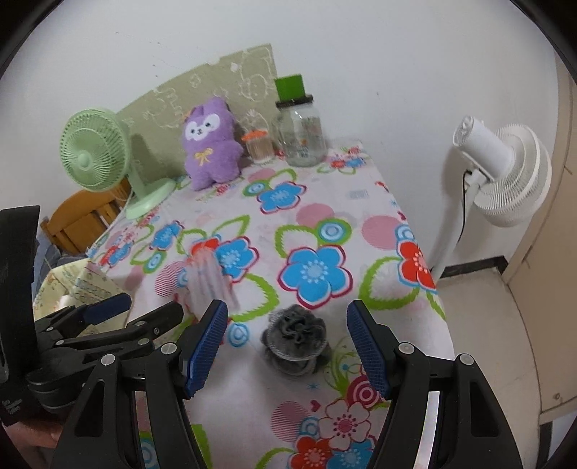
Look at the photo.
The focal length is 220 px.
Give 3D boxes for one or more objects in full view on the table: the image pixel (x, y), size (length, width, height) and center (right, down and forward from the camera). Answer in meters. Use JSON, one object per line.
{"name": "gray mesh scrubber", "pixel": [295, 340], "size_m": [0.048, 0.034, 0.058], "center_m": [0.006, 0.084, 0.151]}

